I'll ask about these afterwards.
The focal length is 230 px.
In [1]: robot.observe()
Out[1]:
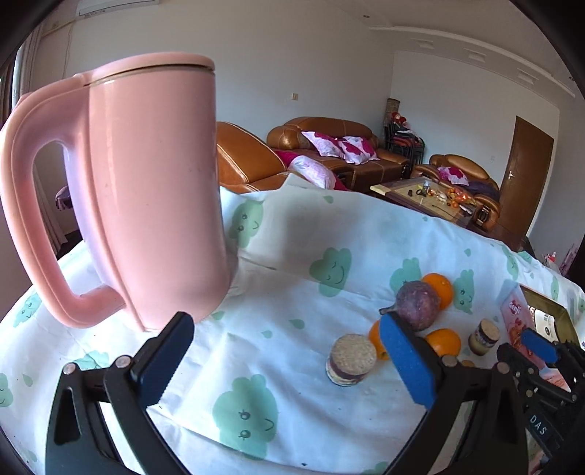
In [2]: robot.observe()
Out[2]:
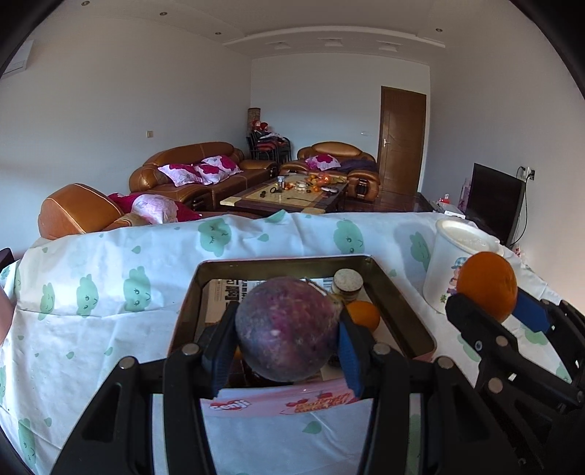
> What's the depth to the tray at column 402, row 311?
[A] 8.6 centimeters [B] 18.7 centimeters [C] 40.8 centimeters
B
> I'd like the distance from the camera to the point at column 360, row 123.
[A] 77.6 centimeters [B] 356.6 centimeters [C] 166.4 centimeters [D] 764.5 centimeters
B
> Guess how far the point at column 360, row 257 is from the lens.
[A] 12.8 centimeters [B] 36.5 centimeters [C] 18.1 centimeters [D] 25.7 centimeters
D
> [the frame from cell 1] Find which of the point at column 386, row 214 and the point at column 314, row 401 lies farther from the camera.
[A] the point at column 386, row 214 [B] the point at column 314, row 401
A
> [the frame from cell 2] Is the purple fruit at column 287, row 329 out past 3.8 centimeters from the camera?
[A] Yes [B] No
A
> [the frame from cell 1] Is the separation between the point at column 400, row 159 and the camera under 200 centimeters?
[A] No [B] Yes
A
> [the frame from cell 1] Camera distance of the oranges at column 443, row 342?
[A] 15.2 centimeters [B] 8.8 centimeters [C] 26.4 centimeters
A
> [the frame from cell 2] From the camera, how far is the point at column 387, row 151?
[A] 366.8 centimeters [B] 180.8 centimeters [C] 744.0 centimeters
A
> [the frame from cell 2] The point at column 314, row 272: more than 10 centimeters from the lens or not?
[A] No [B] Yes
B
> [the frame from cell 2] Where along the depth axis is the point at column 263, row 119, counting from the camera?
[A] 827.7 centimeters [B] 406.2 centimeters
B
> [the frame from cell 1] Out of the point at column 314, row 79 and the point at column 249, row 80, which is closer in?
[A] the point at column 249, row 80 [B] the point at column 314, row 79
A
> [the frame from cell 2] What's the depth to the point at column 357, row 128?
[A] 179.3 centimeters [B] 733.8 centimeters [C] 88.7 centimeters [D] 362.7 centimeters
D
